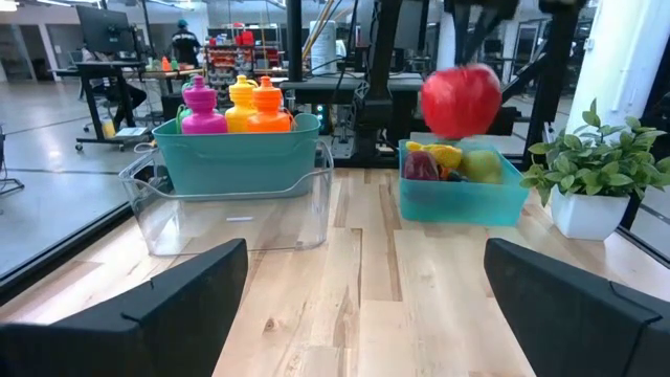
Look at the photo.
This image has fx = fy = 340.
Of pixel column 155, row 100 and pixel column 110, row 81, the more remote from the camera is pixel column 155, row 100.
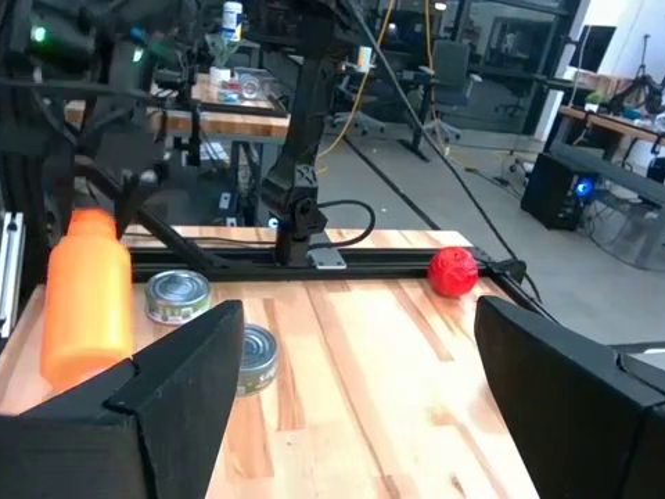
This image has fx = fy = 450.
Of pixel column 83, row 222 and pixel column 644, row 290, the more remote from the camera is pixel column 644, row 290.
